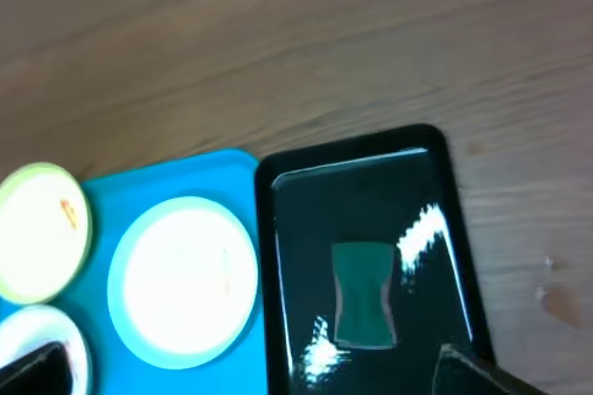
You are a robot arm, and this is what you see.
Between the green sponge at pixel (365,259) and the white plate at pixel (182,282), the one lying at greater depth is the white plate.
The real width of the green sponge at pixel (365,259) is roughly 45 millimetres.
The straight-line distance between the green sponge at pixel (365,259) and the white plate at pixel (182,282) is 205 millimetres.
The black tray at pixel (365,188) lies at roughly 408 millimetres from the camera.
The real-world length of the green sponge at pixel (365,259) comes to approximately 96 millimetres.
